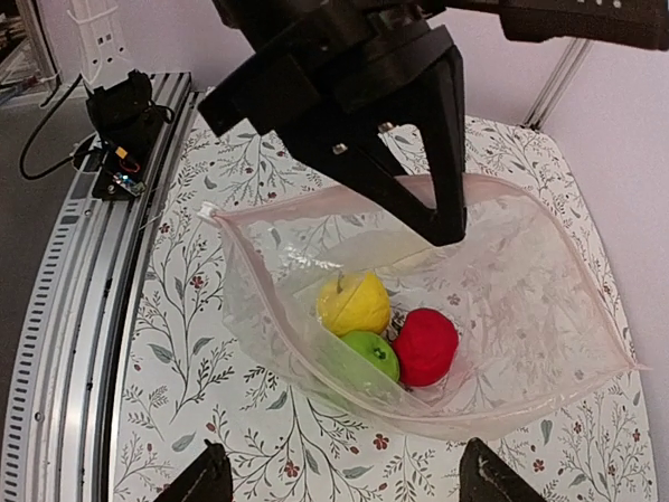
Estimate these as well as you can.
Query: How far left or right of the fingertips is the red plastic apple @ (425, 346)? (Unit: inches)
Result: 3.2 inches to the right
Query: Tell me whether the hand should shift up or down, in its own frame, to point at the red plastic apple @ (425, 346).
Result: down
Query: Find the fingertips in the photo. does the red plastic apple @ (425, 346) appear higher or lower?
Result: higher
